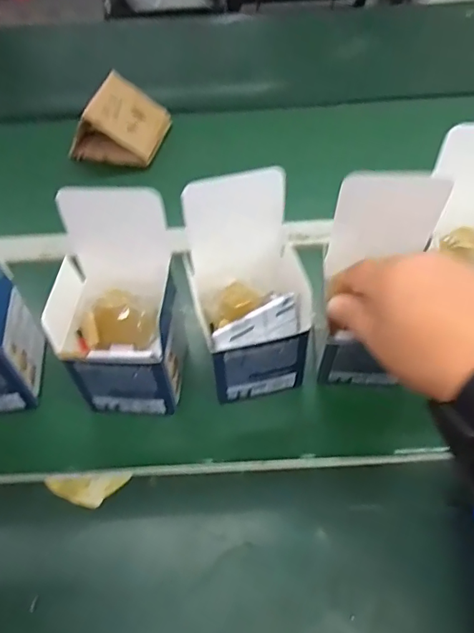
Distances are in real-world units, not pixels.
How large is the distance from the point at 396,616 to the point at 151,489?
8.06 inches

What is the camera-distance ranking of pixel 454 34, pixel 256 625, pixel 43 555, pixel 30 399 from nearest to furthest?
pixel 256 625, pixel 43 555, pixel 30 399, pixel 454 34

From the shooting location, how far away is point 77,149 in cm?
68.4

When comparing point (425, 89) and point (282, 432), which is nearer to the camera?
point (282, 432)

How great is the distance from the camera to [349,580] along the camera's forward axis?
0.36 meters

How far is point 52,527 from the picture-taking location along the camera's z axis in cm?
39.9

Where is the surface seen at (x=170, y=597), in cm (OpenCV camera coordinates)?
(-4.9, 20.7, 36.7)

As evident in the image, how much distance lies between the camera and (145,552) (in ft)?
1.27

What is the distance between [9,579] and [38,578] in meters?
0.02

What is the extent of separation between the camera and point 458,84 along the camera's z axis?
0.85m

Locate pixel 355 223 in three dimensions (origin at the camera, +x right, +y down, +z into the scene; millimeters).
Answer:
(91, -71, 381)

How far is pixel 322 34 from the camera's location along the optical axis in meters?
0.83

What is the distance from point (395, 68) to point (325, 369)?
2.117 ft

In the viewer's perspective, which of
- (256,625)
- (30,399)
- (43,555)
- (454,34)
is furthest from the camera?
(454,34)

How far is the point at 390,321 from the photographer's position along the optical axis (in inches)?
11.88

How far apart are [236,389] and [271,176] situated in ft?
0.61

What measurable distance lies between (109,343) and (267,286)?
153mm

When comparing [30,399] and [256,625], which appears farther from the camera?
[30,399]

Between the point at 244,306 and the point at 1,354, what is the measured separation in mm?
198

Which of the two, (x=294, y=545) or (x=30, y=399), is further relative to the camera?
(x=30, y=399)

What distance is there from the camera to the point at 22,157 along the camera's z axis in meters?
1.12

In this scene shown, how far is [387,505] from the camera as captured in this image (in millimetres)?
383

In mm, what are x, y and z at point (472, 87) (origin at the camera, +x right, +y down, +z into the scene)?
(401, -389, 847)
